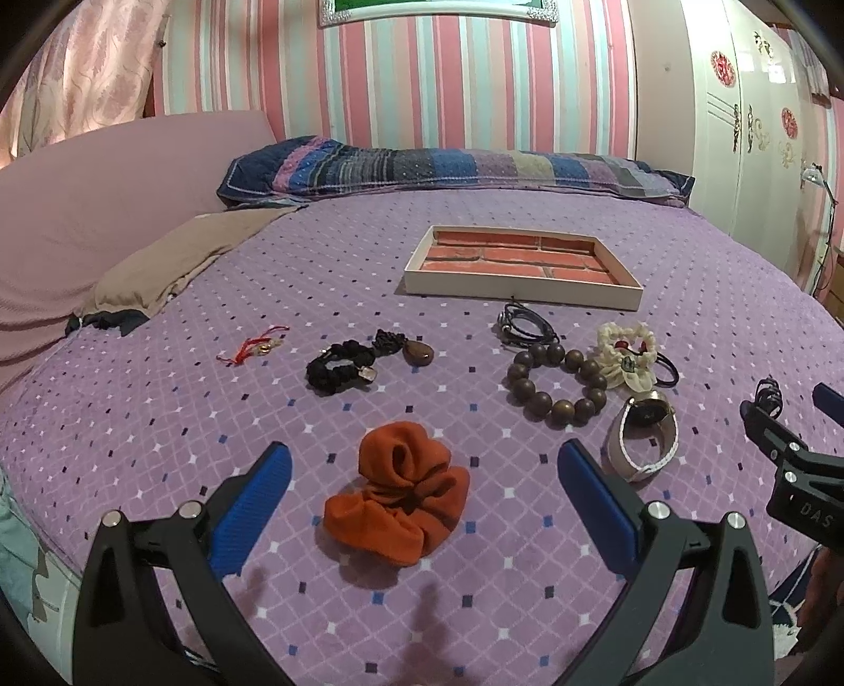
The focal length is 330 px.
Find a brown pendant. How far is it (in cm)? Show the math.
Pixel: (418, 352)
Edges: (402, 352), (435, 355)
Size in the image = √((435 − 402)² + (355 − 352)²) = 33 px
Actual size ≈ 3.3 cm
Distance from the camera = focal length × actual size ÷ size in the image = 330 × 3.3 ÷ 33 = 33.0 cm
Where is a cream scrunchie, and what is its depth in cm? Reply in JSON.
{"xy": [626, 354], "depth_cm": 29.5}
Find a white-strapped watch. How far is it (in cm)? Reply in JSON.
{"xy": [641, 438], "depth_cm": 22.7}
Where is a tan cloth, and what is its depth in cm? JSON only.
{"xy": [175, 263], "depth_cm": 59.5}
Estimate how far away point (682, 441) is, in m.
0.213
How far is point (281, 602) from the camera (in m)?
0.148
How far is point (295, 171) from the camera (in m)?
1.199
